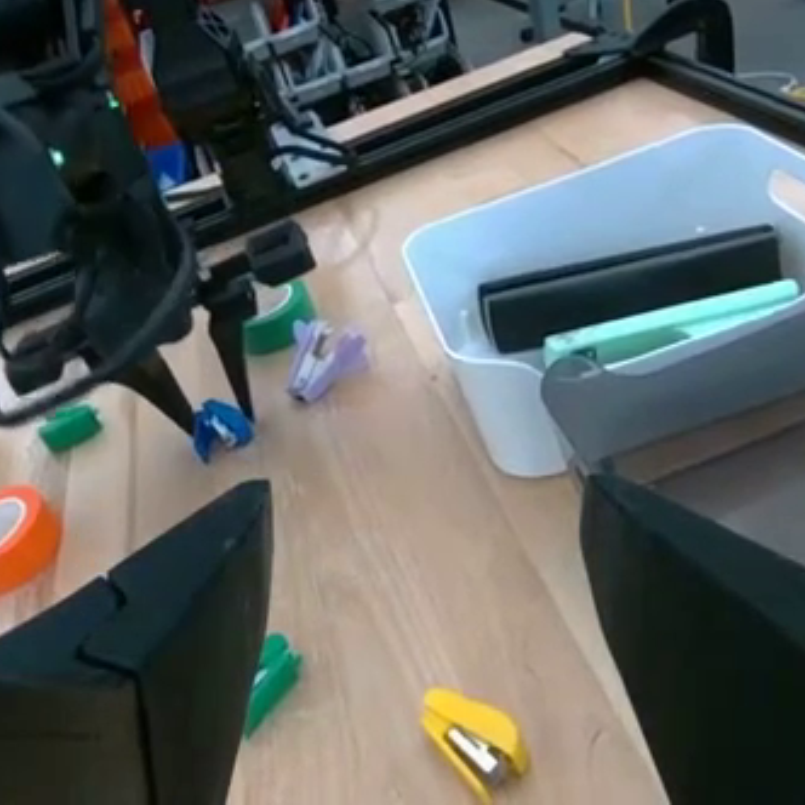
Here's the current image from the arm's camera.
### If the black stapler were slid sideways to the nearer side edge of the photo, which edge would it reach, right or left?
(A) right
(B) left
(A) right

### Say the black stapler is blown rightward. Does it drift toward the edge or the middle of the image?
(A) the edge
(B) the middle
(A) the edge

